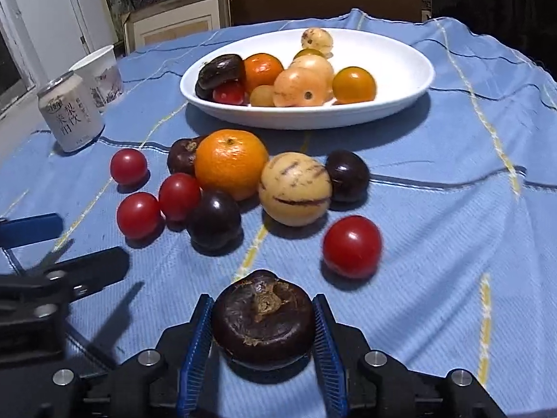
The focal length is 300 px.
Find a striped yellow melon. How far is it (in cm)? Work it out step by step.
Position in the image: (294, 194)
Opposite edges: (287, 226), (303, 154)
Apparent size = sqrt((303 - 287)^2 + (226 - 154)^2) = 74 px
Actual size: about 3.9 cm
Distance from the camera = focal length * actual size / apparent size = 300 * 3.9 / 74 = 15.8 cm
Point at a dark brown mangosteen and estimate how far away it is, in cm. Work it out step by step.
Position in the image: (263, 322)
Opposite edges: (213, 319), (314, 319)
Apparent size = 314 - 213 = 101 px
Actual size: about 3.8 cm
Distance from the camera = focal length * actual size / apparent size = 300 * 3.8 / 101 = 11.3 cm
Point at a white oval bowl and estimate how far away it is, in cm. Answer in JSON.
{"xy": [402, 63], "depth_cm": 26.3}
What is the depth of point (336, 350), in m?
0.082
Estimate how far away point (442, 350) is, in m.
0.109
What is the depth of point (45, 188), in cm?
26.2
